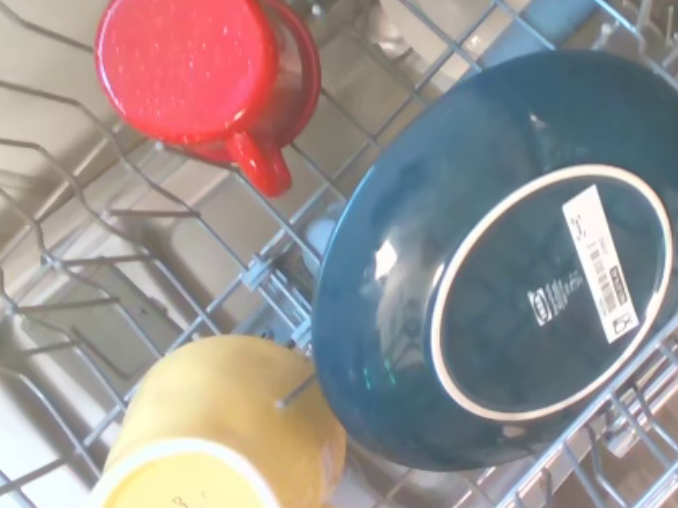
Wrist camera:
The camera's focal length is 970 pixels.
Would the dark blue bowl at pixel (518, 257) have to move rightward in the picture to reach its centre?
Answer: no
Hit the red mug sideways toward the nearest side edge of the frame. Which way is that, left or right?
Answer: left
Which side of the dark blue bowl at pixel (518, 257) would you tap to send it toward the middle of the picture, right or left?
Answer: right
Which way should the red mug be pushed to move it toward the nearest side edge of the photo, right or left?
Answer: left
